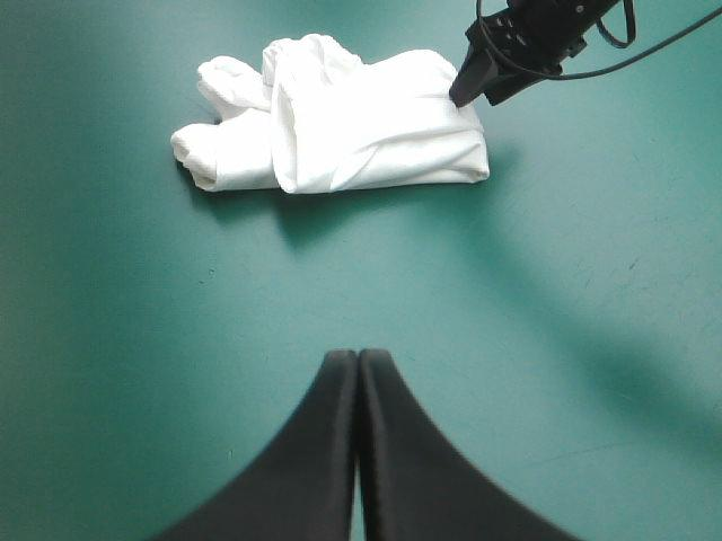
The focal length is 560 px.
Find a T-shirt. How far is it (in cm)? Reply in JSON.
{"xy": [339, 140], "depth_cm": 47.6}
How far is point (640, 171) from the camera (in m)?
0.576
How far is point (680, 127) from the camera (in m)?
0.618
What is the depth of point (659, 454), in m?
0.420
